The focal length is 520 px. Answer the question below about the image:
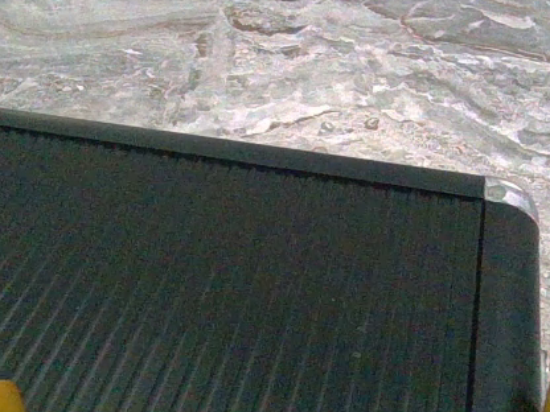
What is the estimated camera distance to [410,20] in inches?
11.92

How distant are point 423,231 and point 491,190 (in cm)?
2.0

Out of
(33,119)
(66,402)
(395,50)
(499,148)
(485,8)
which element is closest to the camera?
(66,402)

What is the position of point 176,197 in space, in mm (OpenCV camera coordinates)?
(-25, -2, 130)

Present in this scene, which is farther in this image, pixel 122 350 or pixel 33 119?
pixel 33 119

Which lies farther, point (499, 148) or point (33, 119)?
point (499, 148)

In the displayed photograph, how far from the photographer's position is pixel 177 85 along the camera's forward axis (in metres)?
0.275

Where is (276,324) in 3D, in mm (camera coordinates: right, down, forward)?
(0, 24, 107)

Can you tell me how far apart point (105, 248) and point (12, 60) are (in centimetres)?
23.2

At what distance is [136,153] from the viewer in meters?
0.141

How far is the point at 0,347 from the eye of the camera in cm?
10.6

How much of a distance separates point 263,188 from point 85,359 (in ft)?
0.186

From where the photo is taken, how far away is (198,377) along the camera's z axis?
100 millimetres

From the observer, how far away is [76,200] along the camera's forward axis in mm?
132

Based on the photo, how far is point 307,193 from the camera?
127 millimetres

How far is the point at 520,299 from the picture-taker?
0.348 ft

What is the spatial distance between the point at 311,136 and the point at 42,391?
0.170 meters

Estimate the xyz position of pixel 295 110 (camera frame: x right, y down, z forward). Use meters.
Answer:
(0.010, -0.047, 0.256)

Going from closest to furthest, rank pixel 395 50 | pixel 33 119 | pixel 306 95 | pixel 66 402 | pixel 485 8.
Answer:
pixel 66 402 < pixel 33 119 < pixel 306 95 < pixel 395 50 < pixel 485 8

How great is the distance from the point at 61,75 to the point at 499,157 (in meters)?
0.231

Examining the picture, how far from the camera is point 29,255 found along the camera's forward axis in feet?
0.399

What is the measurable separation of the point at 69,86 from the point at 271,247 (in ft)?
0.687
